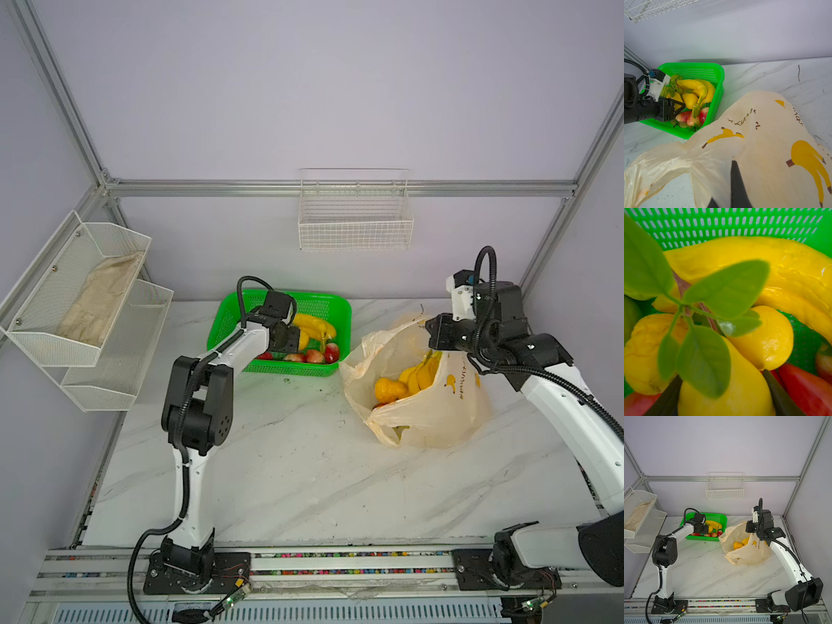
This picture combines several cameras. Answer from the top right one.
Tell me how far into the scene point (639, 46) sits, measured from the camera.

I'd say 0.595 m.

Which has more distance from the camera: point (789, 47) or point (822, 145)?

Point (789, 47) lies farther out.

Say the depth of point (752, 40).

Depth: 0.429 m.

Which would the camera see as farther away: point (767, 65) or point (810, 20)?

That would be point (767, 65).

